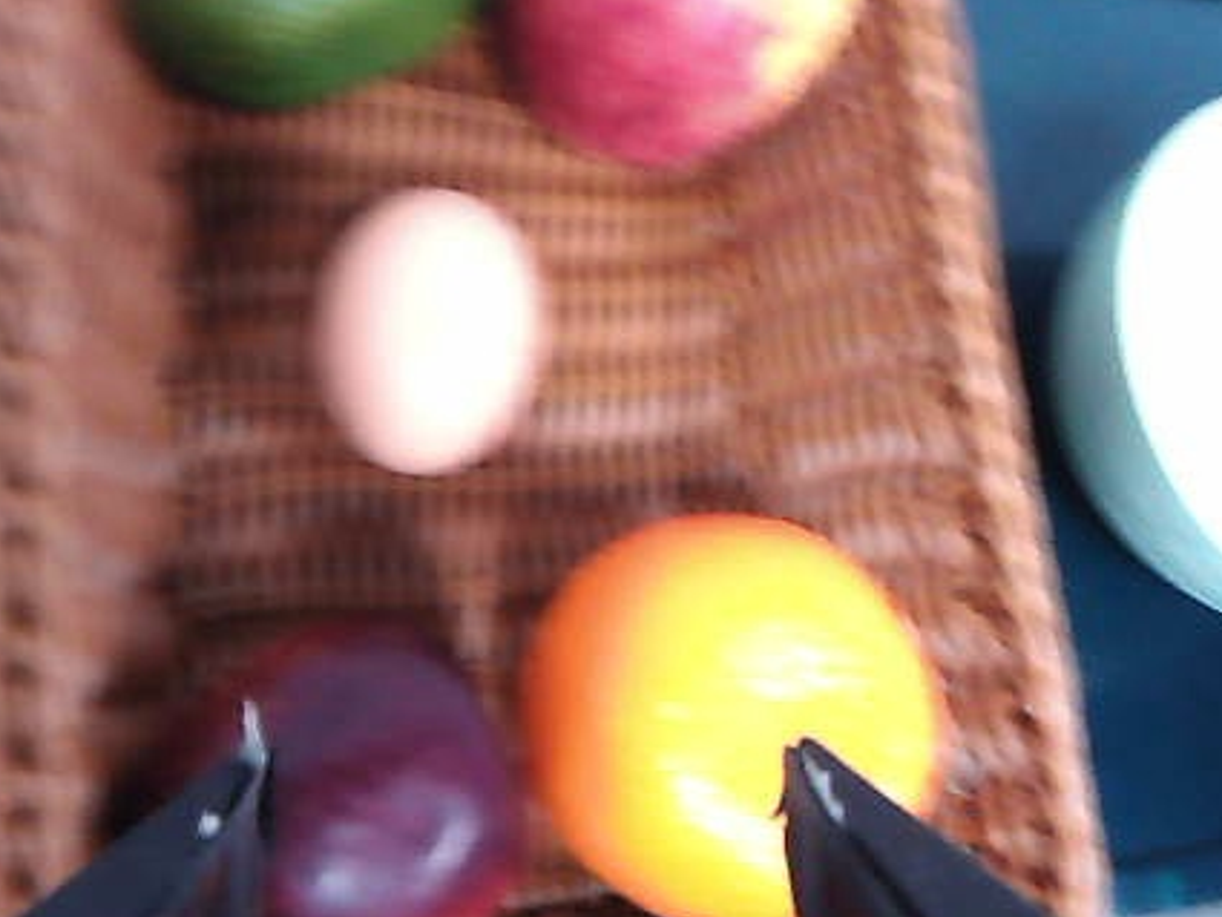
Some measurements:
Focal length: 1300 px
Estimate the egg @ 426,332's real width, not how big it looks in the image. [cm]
4.7 centimeters
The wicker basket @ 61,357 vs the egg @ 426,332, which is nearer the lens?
The wicker basket
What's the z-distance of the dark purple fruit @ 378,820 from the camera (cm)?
20.3 centimeters
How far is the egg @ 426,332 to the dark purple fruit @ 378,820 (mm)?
93 millimeters
